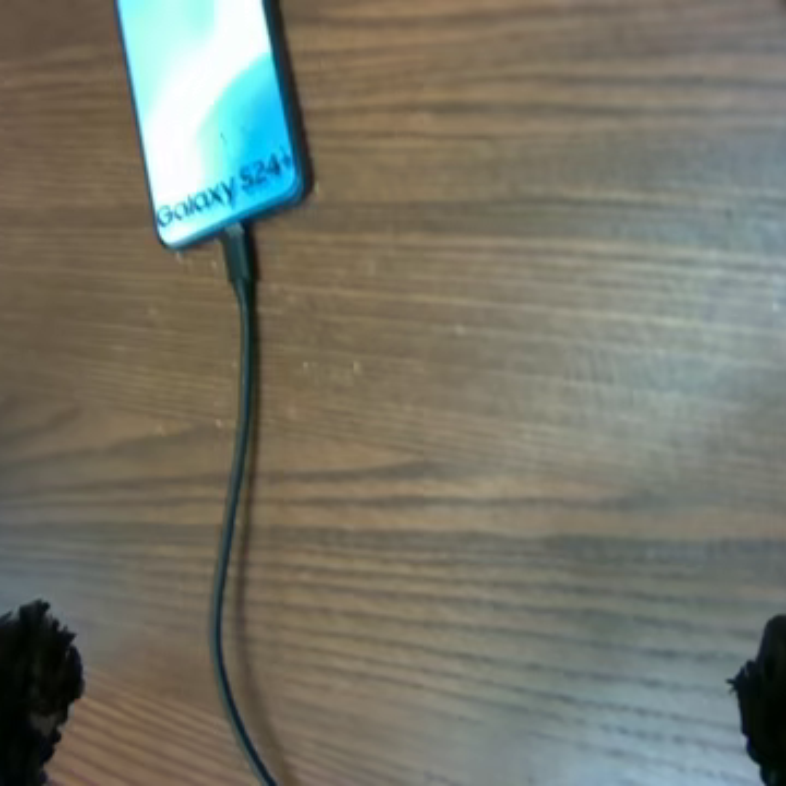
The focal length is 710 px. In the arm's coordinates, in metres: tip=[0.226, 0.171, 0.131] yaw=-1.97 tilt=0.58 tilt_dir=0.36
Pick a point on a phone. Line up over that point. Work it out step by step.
Phone: at (201, 44)
Where the gripper would land: (605, 492)
Error right in the image ≈ -0.158 m
Error up in the image ≈ 0.168 m
Image right, in the arm's axes = (cos(yaw), sin(yaw)) = (cos(-1.97), sin(-1.97)) = (-0.389, -0.921)
Image up, in the arm's axes = (-sin(yaw), cos(yaw)) = (0.921, -0.389)
Move = error right × image right + error up × image up = -0.158 × (-0.389, -0.921) + 0.168 × (0.921, -0.389) = (0.216, 0.080) m
Target = tip + move = (0.226, 0.171) + (0.216, 0.080) = (0.442, 0.251) m
Length of the move = √(0.216² + 0.080²) = 0.230 m
Lined up before the move (within 0.02 m)? 0.230 ≥ 0.02, so no
